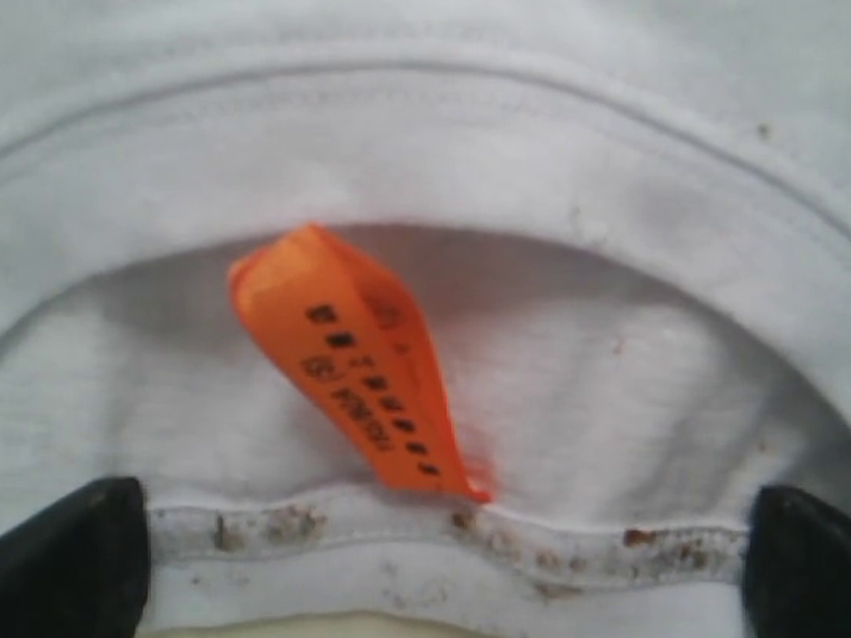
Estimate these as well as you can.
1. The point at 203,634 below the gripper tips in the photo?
yes
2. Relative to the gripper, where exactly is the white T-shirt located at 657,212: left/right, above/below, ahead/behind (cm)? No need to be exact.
2 centimeters right, 5 centimeters up, 1 centimeter back
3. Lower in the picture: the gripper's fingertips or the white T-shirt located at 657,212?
the gripper's fingertips
